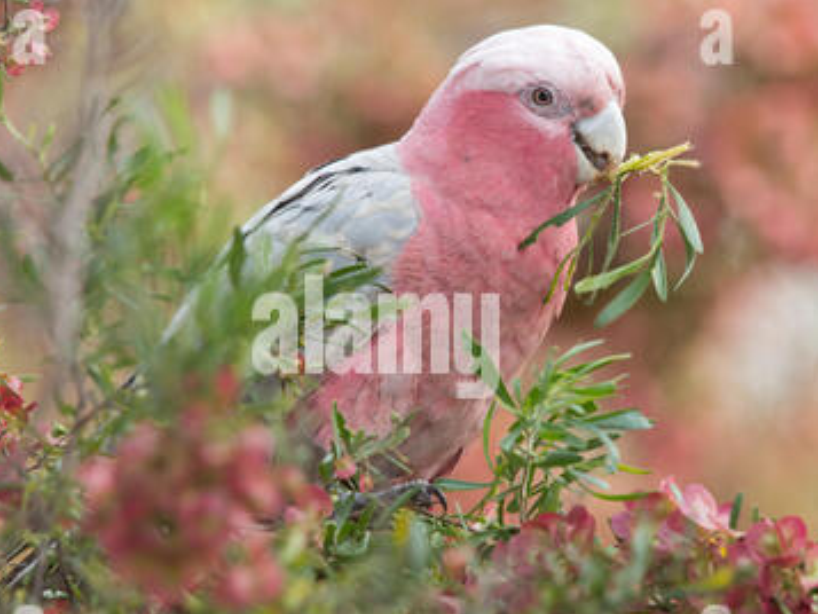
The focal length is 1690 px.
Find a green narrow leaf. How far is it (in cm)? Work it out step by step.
Location: (564, 216)
Edge pixels: (521, 243), (610, 189)
Apparent size = √((610 - 521)² + (243 - 189)²) = 104 px
Actual size ≈ 3.6 cm
Distance from the camera = focal length · actual size / apparent size = 1690 · 3.6 / 104 = 58.5 cm
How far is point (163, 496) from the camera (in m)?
0.420
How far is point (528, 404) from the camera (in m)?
0.529
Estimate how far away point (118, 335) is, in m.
0.440
